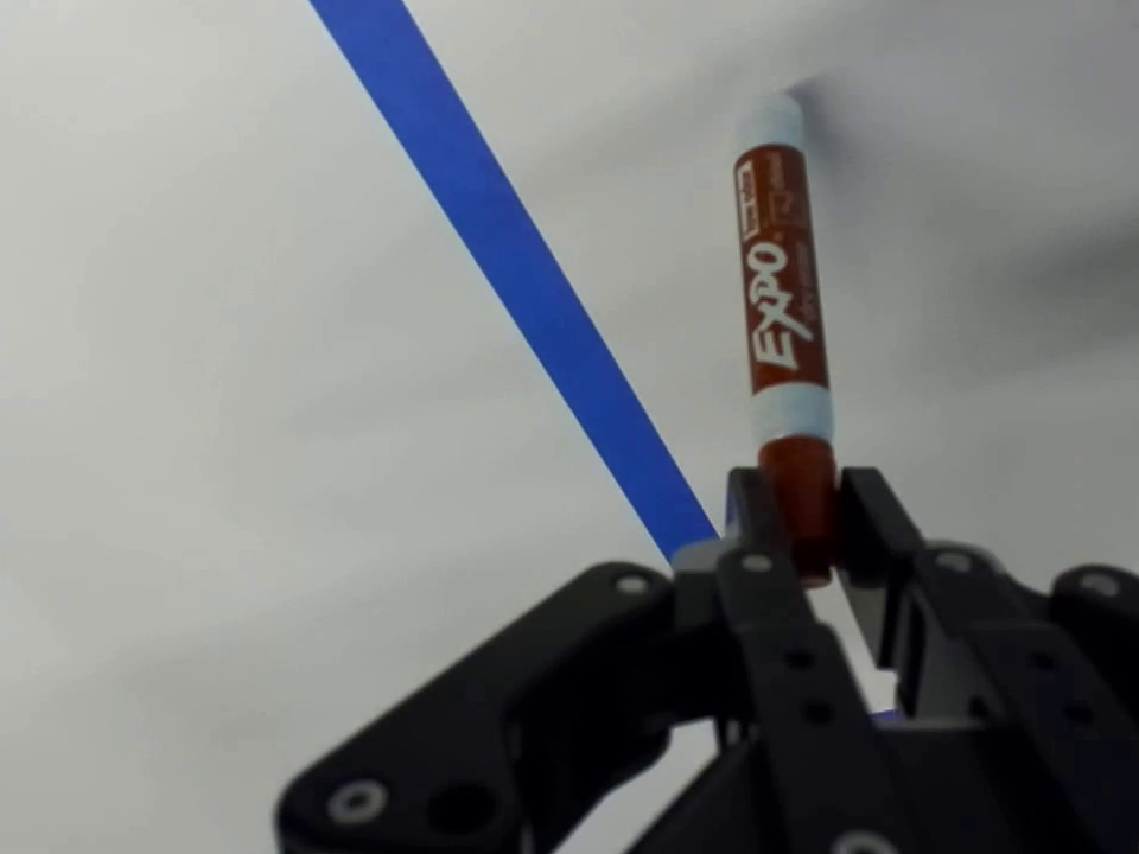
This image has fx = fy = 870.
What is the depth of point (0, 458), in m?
0.35
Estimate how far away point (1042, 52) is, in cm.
21.5
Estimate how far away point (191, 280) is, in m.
0.29
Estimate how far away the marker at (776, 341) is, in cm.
18.6
